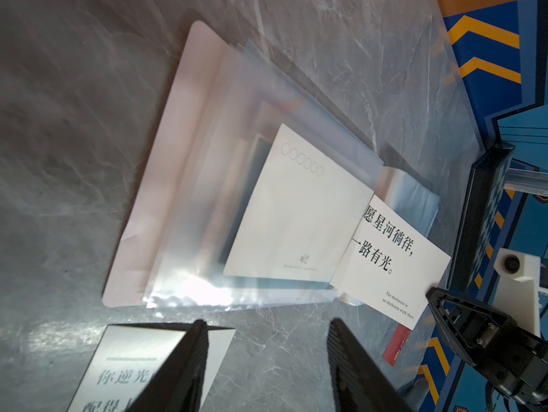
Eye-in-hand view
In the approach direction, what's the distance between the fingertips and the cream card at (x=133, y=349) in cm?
2.7 cm
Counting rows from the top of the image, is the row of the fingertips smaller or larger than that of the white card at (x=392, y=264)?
Larger
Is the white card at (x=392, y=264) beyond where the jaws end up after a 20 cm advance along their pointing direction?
Nope
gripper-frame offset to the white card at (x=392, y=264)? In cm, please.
13.3 cm to the right; 9.6 cm down; 14.1 cm forward
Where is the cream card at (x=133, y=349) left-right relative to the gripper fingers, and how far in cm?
8.0 cm to the left
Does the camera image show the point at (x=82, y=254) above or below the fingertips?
Above
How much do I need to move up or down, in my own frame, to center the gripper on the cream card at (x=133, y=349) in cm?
5.2 cm down
